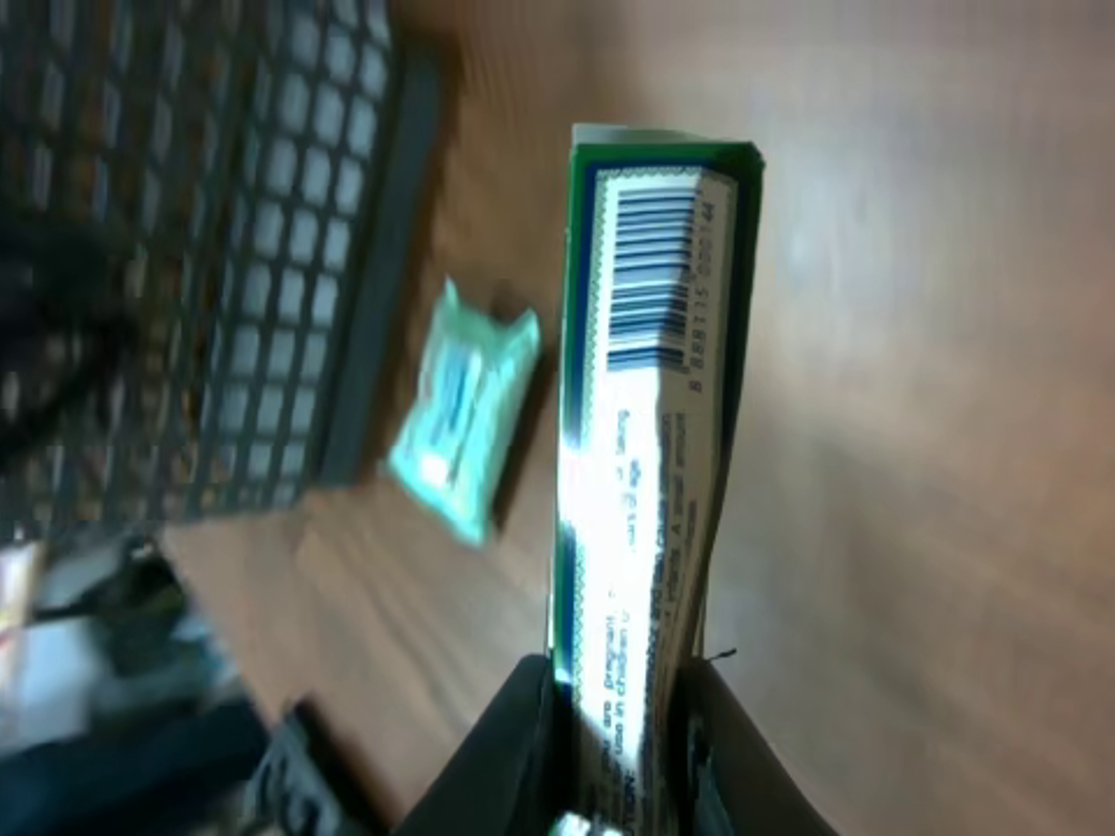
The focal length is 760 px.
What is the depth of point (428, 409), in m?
0.42
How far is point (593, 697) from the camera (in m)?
0.08
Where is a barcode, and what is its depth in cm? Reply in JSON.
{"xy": [656, 210], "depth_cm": 8.3}
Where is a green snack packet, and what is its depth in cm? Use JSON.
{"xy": [449, 451], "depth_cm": 41.2}
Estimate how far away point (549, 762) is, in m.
0.08
